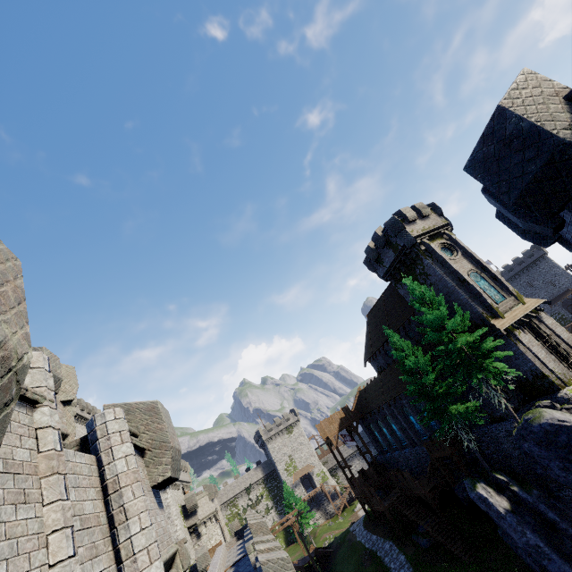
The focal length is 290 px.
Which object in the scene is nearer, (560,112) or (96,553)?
(96,553)

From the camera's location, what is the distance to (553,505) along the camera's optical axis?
65.6 ft

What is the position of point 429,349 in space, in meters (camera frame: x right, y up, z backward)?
(14.61, -6.42, -29.12)

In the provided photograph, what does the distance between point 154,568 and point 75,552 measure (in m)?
2.77

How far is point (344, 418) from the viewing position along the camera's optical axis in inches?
1667

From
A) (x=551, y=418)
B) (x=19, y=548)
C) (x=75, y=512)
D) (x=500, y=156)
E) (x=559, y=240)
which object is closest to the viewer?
(x=19, y=548)

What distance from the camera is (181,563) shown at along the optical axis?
6.15 metres

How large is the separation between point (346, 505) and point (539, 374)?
2300 inches

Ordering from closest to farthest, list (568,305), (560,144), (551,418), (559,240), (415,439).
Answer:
(560,144), (559,240), (551,418), (415,439), (568,305)

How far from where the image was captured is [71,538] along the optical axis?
8.98ft

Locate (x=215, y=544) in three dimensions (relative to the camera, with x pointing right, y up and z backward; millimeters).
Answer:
(-8900, -32823, -36281)

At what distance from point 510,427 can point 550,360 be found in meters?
6.29

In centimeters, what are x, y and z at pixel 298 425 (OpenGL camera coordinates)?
(328, -3543, -7244)

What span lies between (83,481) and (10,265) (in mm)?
3881

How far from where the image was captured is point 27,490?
2.55 metres

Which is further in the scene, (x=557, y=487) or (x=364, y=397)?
(x=364, y=397)

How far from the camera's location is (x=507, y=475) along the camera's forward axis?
76.0 ft

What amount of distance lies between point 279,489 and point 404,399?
4984 centimetres

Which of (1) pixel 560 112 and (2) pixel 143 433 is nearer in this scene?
(1) pixel 560 112

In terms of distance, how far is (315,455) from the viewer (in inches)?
2721

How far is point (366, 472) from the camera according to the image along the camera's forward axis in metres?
38.7

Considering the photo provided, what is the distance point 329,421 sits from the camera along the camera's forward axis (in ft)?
147

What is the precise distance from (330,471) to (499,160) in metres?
80.4
